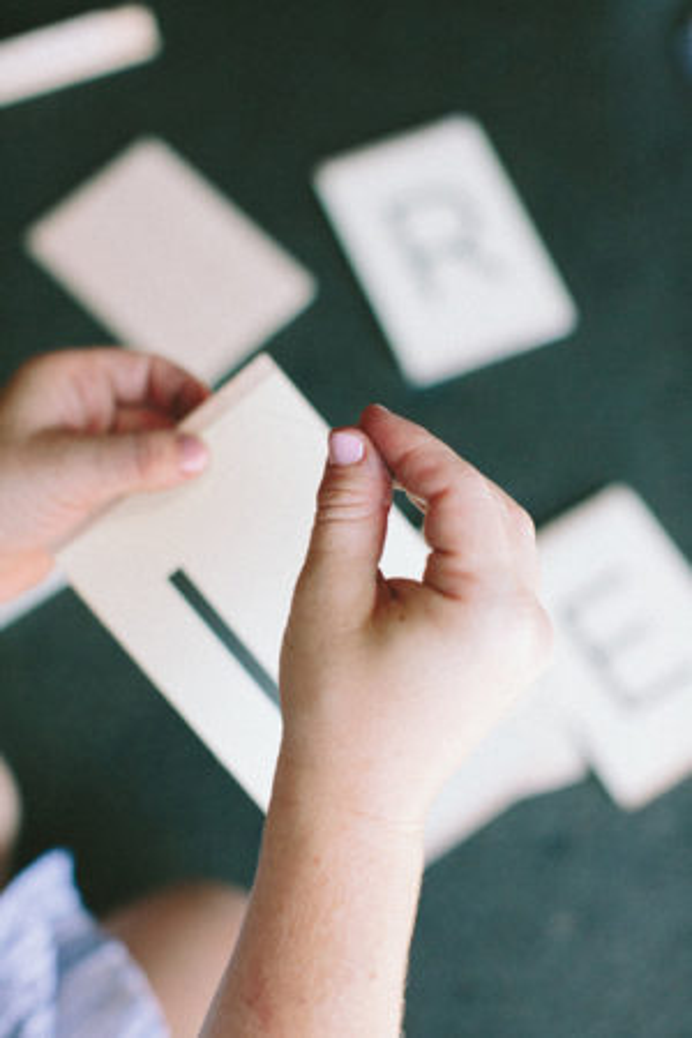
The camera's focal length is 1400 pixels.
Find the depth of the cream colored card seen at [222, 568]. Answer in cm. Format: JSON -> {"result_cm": 48.2}
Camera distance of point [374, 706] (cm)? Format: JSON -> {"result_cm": 42.5}
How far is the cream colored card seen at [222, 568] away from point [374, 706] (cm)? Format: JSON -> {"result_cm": 8.7}
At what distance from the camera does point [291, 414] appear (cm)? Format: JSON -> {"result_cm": 47.8}
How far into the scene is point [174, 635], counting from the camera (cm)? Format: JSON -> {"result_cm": 48.1}
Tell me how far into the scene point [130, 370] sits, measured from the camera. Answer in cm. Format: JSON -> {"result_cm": 57.0}
